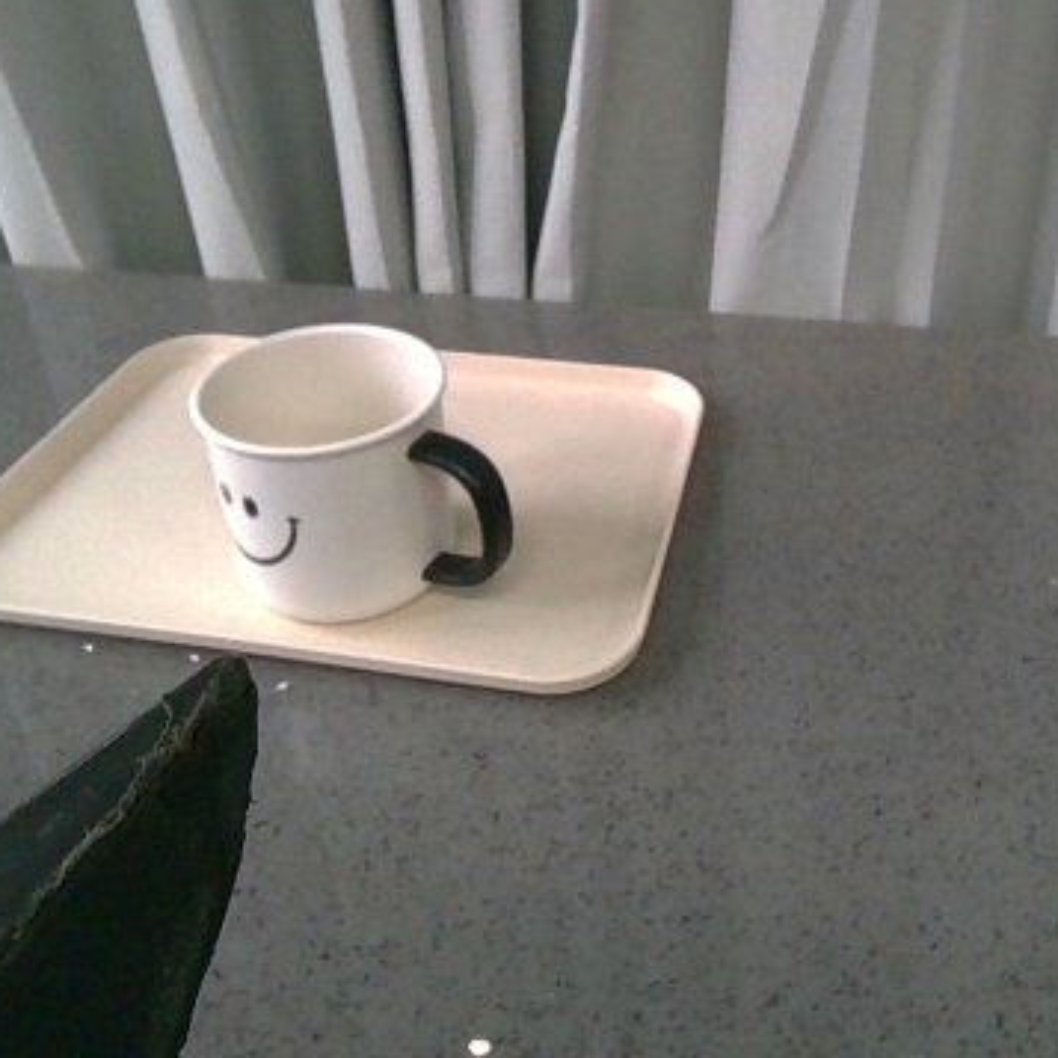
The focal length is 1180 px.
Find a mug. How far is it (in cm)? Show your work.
Position in the image: (277, 404)
Opposite edges: (310, 327), (395, 604)
Span in the image = sqrt((395 - 310)^2 + (604 - 327)^2) = 290 px
True span ≈ 12.0 cm
Distance = focal length * true span / span in the image = 1180 * 12.0 / 290 = 48.8 cm
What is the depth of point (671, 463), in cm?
55.8
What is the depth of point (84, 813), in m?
0.077
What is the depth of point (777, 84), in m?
0.594
